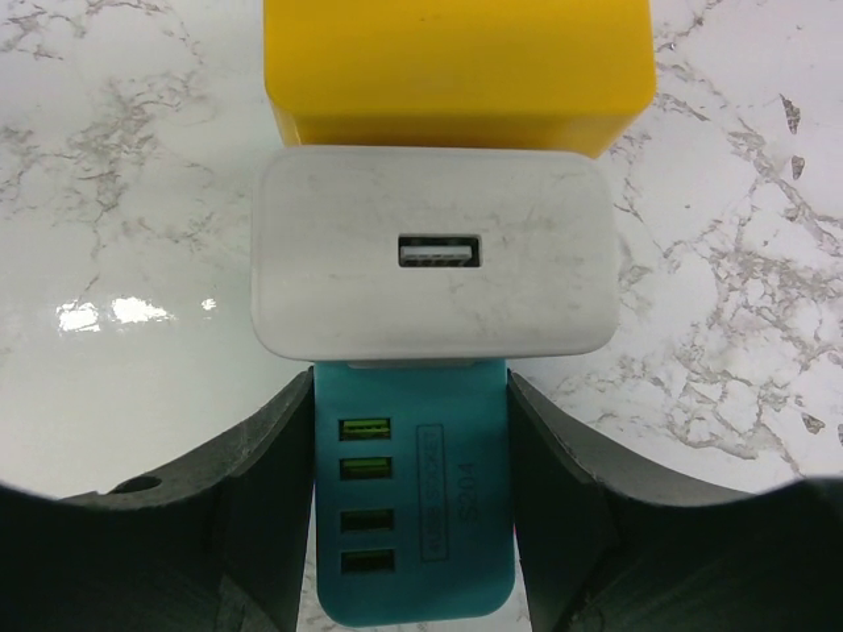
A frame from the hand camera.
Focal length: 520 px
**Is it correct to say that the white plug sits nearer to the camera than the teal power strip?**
Yes.

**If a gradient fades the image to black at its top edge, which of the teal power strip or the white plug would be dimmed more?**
The white plug.

